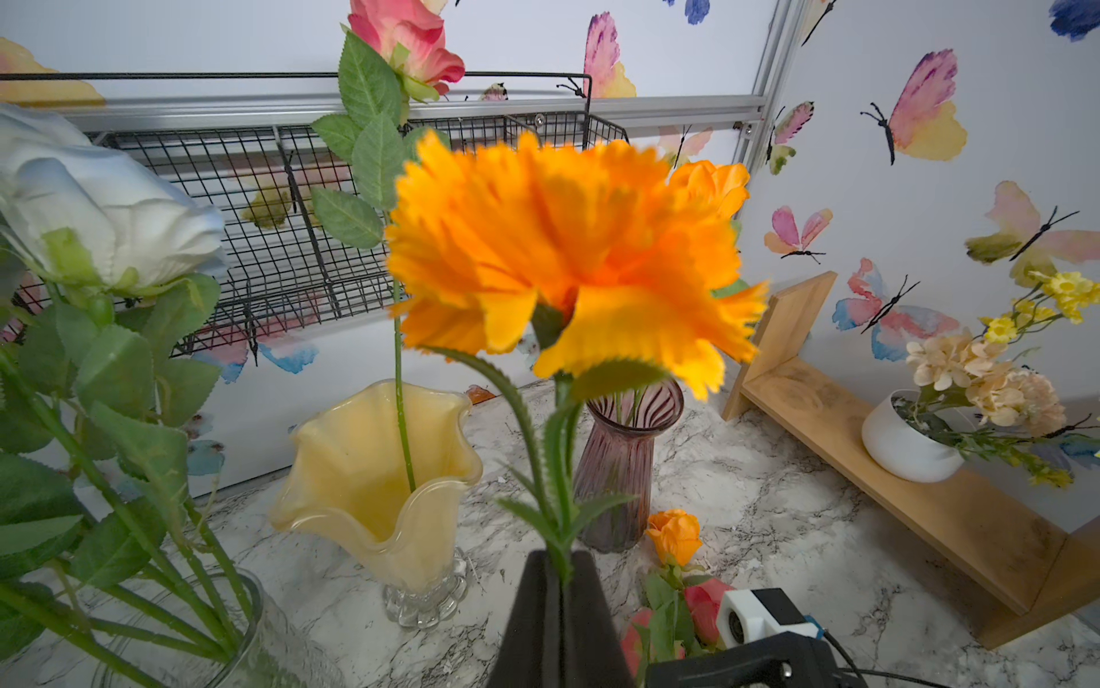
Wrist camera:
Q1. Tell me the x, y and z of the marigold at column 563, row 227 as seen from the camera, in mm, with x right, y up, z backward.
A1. 1, 19, -65

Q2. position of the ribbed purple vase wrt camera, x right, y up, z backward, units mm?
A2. 60, -100, -378

